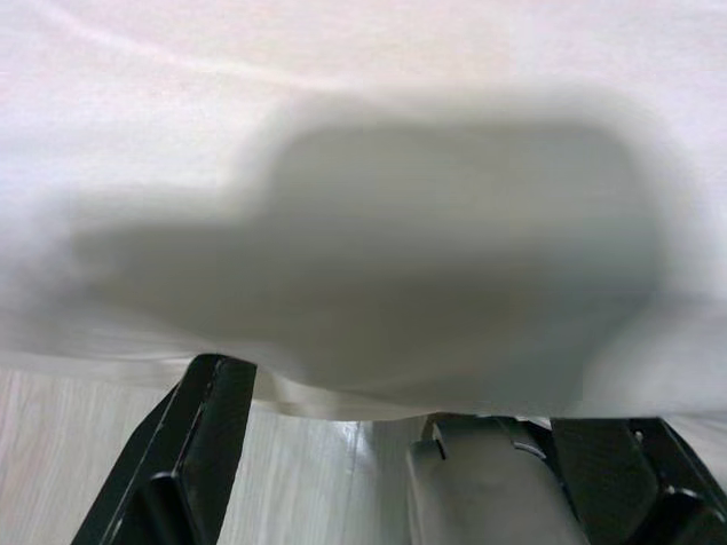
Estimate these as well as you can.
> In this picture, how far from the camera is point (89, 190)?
2.8 inches
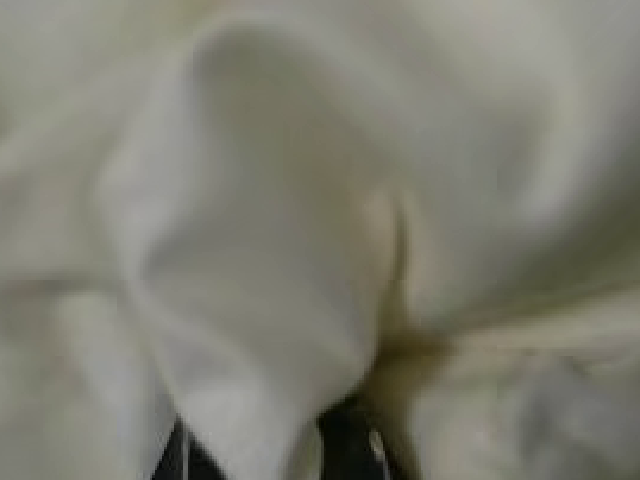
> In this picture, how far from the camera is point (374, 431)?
3.2 inches
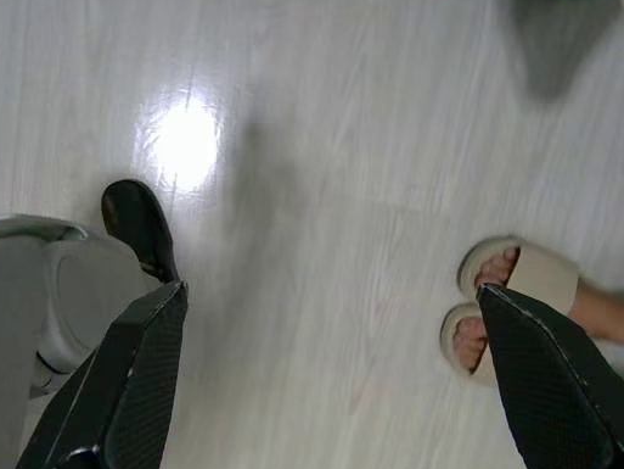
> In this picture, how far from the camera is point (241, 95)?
22.8 inches
